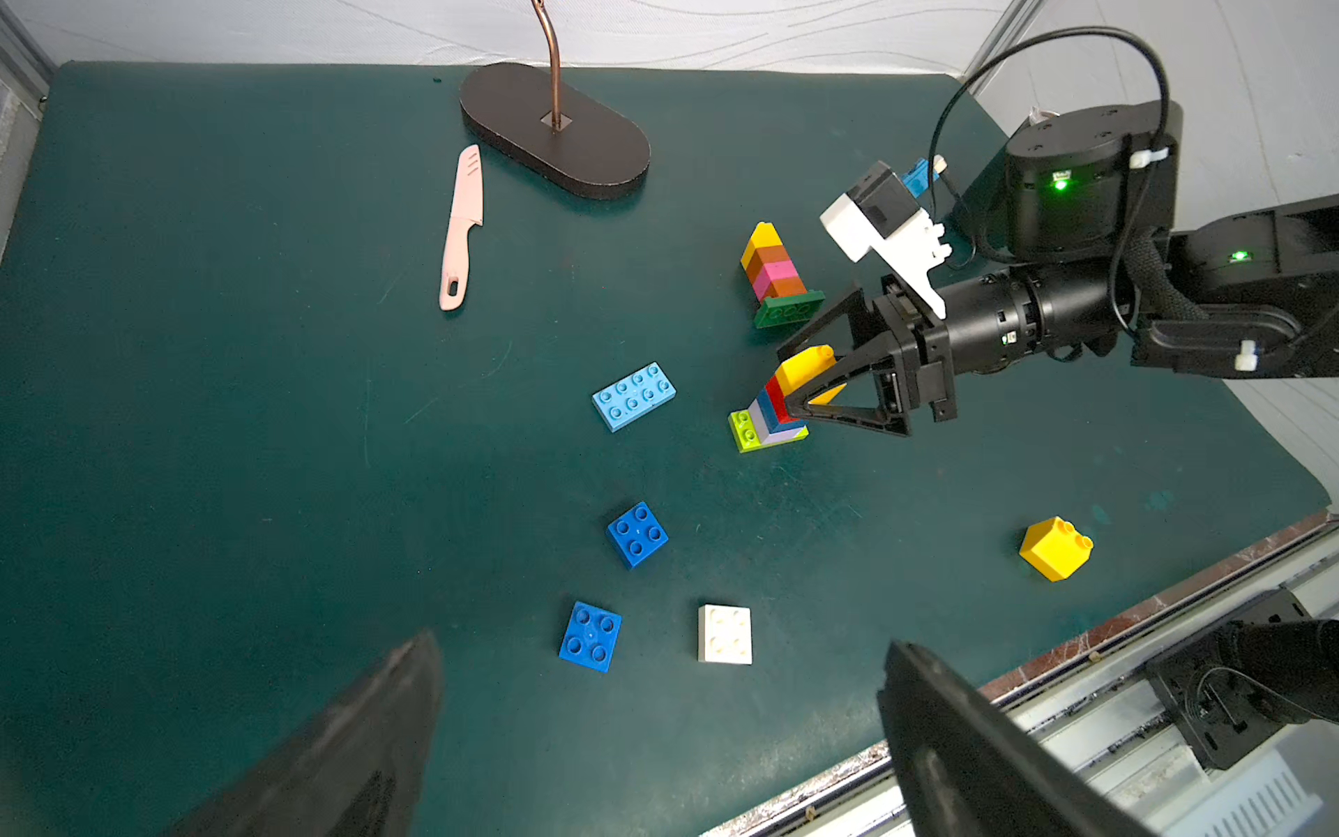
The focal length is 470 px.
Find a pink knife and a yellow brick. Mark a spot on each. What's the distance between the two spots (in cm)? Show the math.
Pink knife: pixel (467, 204), depth ≈ 44.6 cm
Yellow brick: pixel (1057, 550), depth ≈ 37.4 cm
Gap in the image plane ≈ 57.8 cm
Depth gap = 44.6 − 37.4 = 7.2 cm
Distance = √(gap in the image plane² + depth gap²) = √(57.8² + 7.2²) = 58.2 cm
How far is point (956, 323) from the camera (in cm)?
28.4
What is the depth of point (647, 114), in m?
0.561
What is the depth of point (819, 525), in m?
0.372
